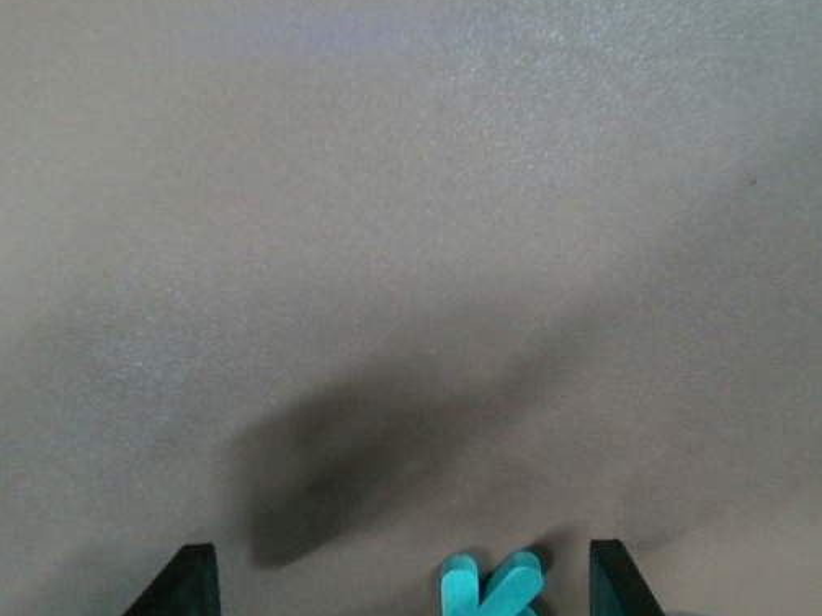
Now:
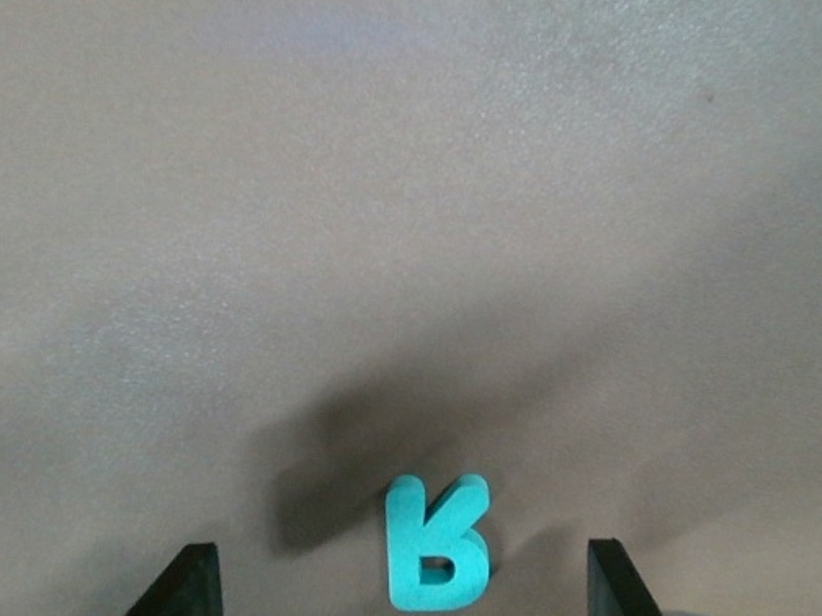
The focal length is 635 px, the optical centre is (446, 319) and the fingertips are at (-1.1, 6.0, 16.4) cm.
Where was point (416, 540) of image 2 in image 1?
out of view
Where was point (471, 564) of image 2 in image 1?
out of view
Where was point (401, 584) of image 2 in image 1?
out of view
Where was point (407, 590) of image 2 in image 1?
out of view
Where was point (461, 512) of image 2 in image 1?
[516, 592]
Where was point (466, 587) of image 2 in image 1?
out of view
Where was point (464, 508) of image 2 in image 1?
[519, 588]
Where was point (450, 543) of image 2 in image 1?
out of view
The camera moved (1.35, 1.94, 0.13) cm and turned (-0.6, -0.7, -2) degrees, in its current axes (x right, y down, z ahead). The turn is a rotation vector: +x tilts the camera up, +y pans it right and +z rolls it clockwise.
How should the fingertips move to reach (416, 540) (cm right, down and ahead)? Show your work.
In image 1: out of view, so can't triangulate
Estimated depth ≈ 15.9 cm
Right of the camera = (x − centre x) × depth / focal length = (416 − 446) × 15.9 / 635 = -0.8 cm
Down from the camera = (y − centre y) × depth / focal length = (540 − 319) × 15.9 / 635 = 5.5 cm
Offset = (right, down, depth) − fingertips = (-0.8, 5.5, 15.9) − (-1.1, 6.0, 16.4) = (0.3, -0.5, -0.5) cm
If I closed now, would that point be between the fingertips? yes
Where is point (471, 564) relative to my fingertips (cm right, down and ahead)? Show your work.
In image 1: out of view, so can't triangulate
Estimated depth ≈ 16.0 cm
Right of the camera = (x − centre x) × depth / focal length = (471 − 446) × 16.0 / 635 = 0.6 cm
Down from the camera = (y − centre y) × depth / focal length = (564 − 319) × 16.0 / 635 = 6.2 cm
Offset = (right, down, depth) − fingertips = (0.6, 6.2, 16.0) − (-1.1, 6.0, 16.4) = (1.7, 0.2, -0.4) cm
If I closed now, would that point be between the fingertips? yes
